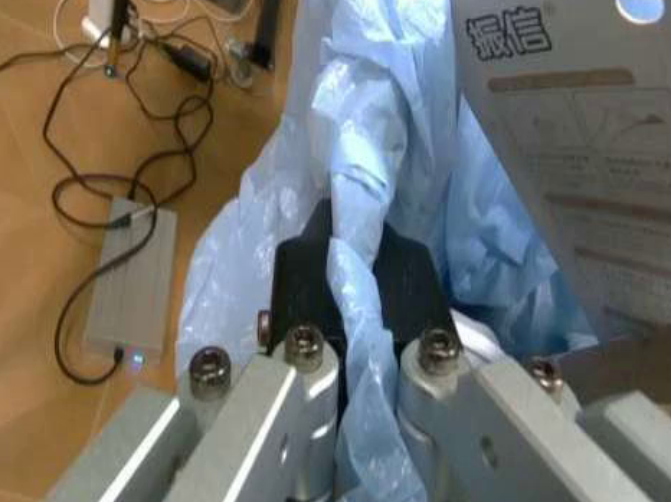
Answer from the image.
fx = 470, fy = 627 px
I want to know how far the surface at x=74, y=88 is from the camera. Answer in centimeters. A rough figure will do. Write numbers in words.
one hundred three centimetres

Report the point-to-point distance between the surface at x=173, y=84 and the surface at x=212, y=94. Answer in centimeters. A rough figure will do. Write numbers in words.
ten centimetres

Guess how far the surface at x=19, y=23 is from the lens. Answer in centimeters. A rough figure will do. Write numbers in words.
one hundred five centimetres

Pick the nearer of the surface at x=82, y=354 and the surface at x=173, y=84.
the surface at x=82, y=354

Could you estimate how far the surface at x=212, y=94 is from the camera? Answer in centimeters. A rough figure will do. Write numbers in words.
one hundred twenty-three centimetres

